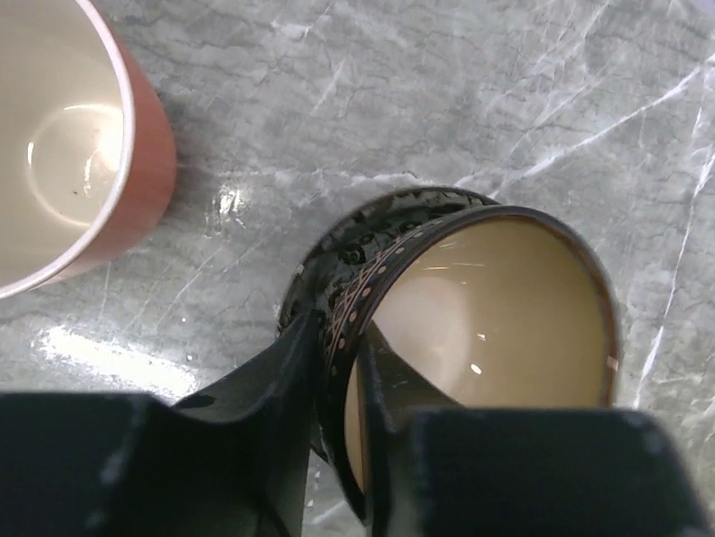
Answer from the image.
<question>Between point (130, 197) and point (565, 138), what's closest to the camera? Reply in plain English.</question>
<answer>It's point (130, 197).</answer>
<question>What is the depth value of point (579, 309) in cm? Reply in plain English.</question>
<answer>16.2 cm or so.</answer>
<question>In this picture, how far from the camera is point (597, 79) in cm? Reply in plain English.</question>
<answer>The camera is 23.1 cm from point (597, 79).</answer>
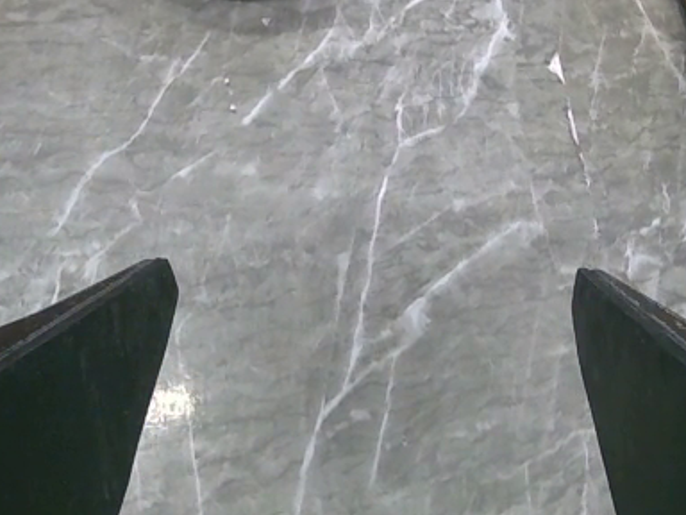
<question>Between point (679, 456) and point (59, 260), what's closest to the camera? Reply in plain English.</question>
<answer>It's point (679, 456).</answer>
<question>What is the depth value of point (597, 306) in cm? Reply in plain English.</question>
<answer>12.9 cm or so.</answer>
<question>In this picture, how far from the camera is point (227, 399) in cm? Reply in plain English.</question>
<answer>The camera is 31.5 cm from point (227, 399).</answer>
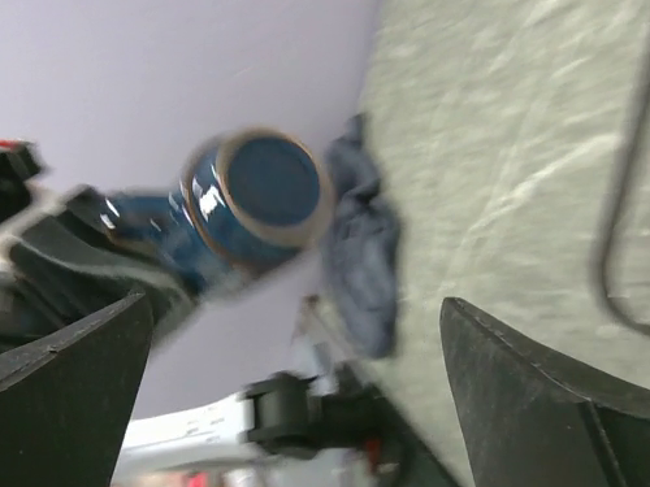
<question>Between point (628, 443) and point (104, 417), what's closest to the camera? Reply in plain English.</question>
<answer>It's point (628, 443).</answer>
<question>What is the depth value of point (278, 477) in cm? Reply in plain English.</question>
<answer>87.8 cm or so.</answer>
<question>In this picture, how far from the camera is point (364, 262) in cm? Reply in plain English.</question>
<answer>The camera is 63.2 cm from point (364, 262).</answer>
